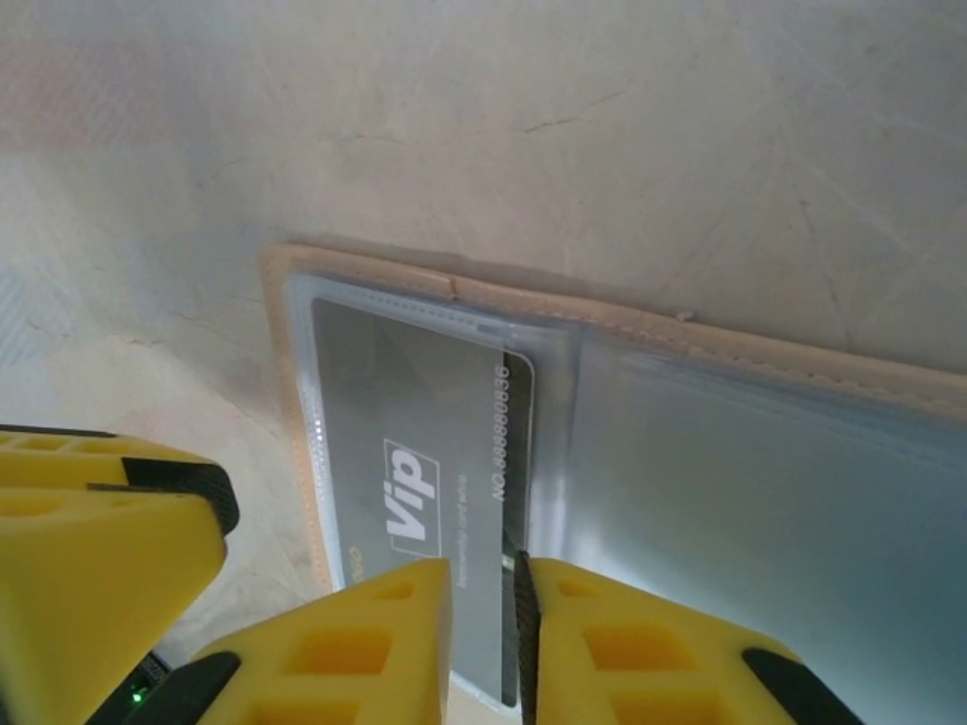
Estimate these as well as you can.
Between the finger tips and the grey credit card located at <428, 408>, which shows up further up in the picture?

the grey credit card located at <428, 408>

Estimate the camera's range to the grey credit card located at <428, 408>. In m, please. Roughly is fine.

0.12 m

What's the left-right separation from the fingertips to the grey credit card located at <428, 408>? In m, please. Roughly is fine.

left by 0.01 m

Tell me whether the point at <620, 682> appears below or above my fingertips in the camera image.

below

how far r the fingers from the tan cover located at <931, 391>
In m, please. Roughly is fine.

0.07 m

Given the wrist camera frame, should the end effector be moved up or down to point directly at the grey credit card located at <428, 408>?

up

